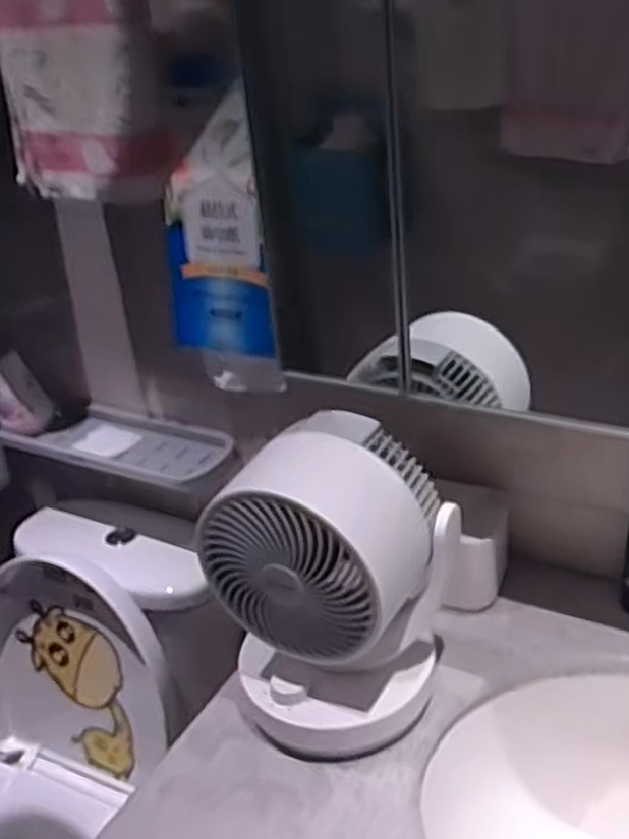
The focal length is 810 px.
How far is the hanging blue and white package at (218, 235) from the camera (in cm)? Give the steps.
Edge pixels: (235, 79), (278, 392)
Physical size ~ 35.8 cm
Size in the image = sqrt((278 - 235)**2 + (392 - 79)**2) = 316 px
Depth = focal length * physical size / size in the image = 810 * 35.8 / 316 = 91.8 cm
